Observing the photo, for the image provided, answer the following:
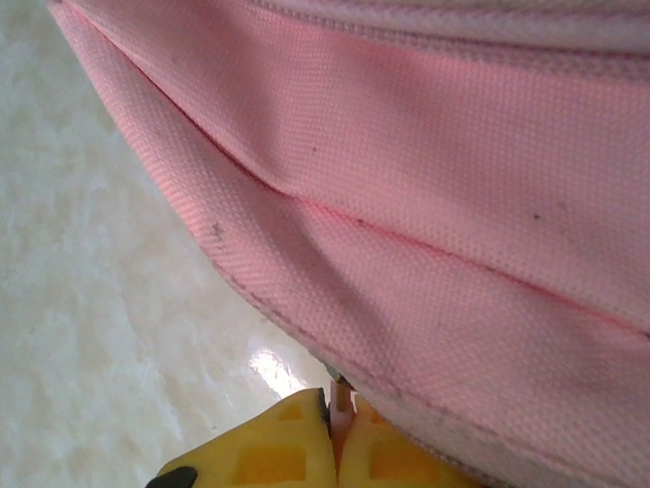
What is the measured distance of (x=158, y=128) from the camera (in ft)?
0.236

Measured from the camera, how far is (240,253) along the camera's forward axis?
0.211 ft

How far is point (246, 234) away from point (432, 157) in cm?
2.9

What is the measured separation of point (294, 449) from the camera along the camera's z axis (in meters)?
0.069

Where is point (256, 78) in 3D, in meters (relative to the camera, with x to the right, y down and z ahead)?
(-0.012, -0.029, 0.076)

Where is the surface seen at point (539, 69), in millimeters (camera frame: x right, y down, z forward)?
(30, -24, 61)

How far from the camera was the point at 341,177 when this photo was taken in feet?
0.214

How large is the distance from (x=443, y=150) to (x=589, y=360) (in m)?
0.033

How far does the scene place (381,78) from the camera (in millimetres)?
69

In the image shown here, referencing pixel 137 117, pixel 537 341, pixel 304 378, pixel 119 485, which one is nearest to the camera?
pixel 537 341

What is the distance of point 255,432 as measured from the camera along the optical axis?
7.4 centimetres

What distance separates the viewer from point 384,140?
0.064m

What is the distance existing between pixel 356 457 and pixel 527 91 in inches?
2.32

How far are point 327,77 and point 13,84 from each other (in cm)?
24.7

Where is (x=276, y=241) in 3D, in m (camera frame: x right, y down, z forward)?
(-0.007, 0.000, 0.065)

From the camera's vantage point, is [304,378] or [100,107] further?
[100,107]

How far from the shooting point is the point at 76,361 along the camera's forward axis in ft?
0.611

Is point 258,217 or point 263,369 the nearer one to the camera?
point 258,217

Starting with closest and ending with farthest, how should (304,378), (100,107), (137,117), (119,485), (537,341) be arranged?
(537,341) < (137,117) < (304,378) < (119,485) < (100,107)

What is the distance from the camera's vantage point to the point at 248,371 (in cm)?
14.8

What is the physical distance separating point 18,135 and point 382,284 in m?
0.248

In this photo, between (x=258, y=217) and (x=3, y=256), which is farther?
(x=3, y=256)
